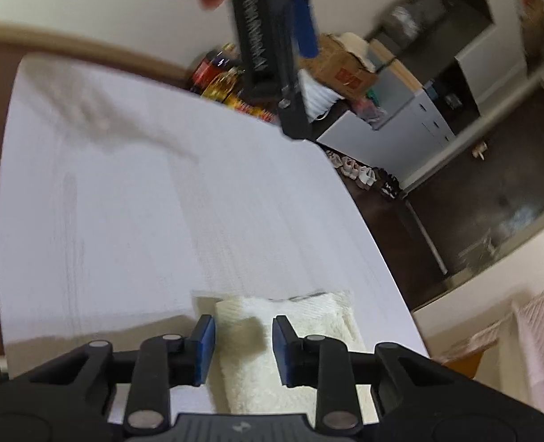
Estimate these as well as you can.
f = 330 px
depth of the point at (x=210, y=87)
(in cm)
Roughly 164.6 cm.

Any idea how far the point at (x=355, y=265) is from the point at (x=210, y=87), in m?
Roughly 1.570 m.

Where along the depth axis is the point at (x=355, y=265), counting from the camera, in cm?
Roughly 33.1 cm.

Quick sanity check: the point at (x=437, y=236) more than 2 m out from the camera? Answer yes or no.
Yes.

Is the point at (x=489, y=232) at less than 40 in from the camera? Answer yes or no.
No.

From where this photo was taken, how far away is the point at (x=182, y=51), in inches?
Roughly 60.7 in.

